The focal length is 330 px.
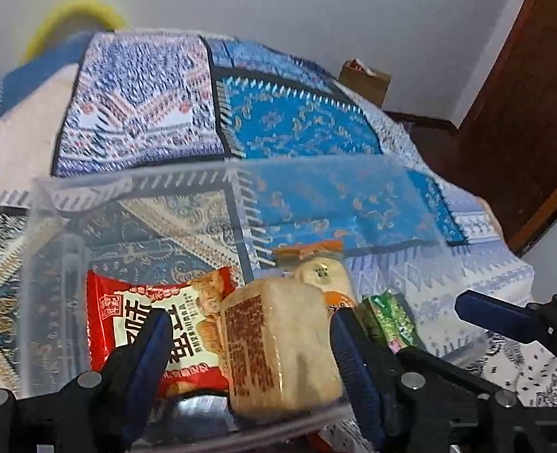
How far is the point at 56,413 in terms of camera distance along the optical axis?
58 millimetres

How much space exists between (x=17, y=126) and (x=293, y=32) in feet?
3.96

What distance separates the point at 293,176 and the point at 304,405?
0.692ft

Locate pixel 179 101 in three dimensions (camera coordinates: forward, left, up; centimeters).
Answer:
(33.0, 10.5, 13.5)

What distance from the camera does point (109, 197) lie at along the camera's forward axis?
0.25 metres

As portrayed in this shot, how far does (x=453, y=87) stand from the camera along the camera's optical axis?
1.74m

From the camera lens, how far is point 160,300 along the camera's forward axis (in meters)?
0.18

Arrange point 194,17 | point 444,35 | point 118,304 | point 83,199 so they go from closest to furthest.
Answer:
point 118,304, point 83,199, point 194,17, point 444,35

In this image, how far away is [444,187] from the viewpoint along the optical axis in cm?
40.0

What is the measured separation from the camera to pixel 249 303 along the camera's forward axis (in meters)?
0.17

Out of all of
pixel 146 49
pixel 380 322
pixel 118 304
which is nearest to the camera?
pixel 118 304

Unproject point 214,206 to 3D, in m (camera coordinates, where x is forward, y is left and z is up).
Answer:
(0.269, 0.052, 0.017)

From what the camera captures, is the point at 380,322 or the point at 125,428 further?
the point at 380,322

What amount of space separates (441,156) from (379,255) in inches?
70.58

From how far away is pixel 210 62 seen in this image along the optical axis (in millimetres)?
387

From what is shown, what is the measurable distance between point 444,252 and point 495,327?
6.76 inches

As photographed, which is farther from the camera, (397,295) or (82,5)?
(82,5)

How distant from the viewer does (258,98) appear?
0.38 meters

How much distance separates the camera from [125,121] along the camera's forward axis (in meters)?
0.31

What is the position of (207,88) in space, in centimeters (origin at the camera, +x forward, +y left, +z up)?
(36.2, 8.1, 16.2)

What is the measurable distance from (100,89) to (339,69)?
4.420 ft

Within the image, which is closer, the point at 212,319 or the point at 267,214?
the point at 212,319

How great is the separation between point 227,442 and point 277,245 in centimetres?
16.4
